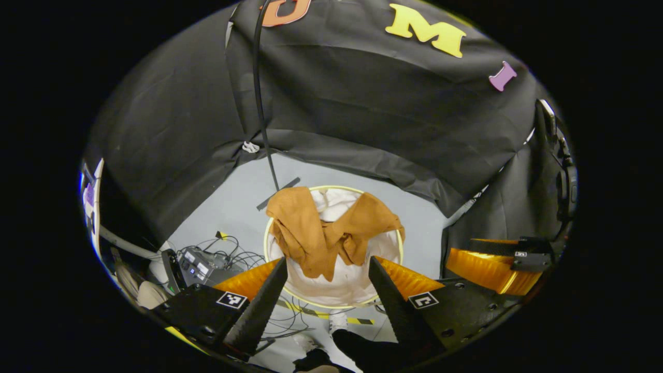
(1) What depth would a depth sensor at the camera report for pixel (390, 291)?
1: 24 mm 2: 81 mm 3: 54 mm 4: 36 mm
Solution: 2
(2) depth of pixel (382, 286) relative to pixel (254, 290), how much more
1: 10 mm 2: 5 mm 3: 20 mm 4: 3 mm
Solution: 3
(3) How far is pixel (389, 288) from me, looking through this camera?
1: 38 mm 2: 84 mm 3: 8 mm 4: 17 mm
Solution: 2
